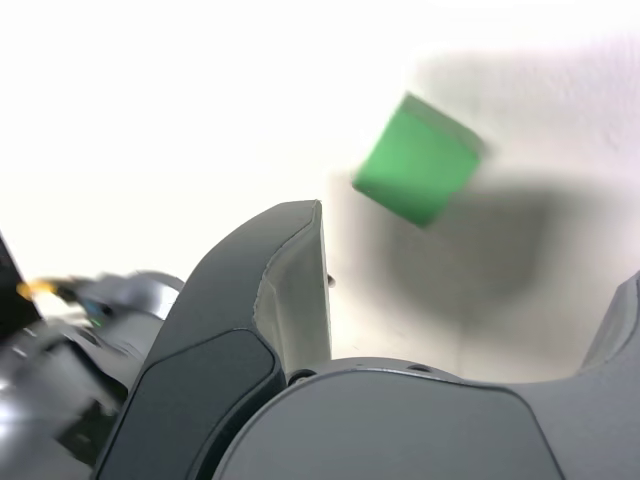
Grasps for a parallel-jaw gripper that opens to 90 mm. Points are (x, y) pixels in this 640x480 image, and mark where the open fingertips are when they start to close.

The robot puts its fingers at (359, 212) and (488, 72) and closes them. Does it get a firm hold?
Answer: Yes

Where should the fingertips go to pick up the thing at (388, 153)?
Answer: [[364, 118], [472, 186]]

